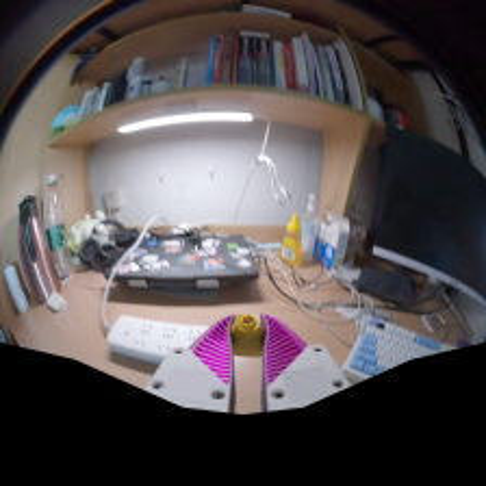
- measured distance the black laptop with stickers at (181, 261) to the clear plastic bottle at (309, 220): 394mm
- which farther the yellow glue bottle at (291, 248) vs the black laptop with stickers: The yellow glue bottle
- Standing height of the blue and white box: 141mm
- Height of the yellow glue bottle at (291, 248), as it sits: 136mm
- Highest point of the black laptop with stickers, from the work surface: 83mm
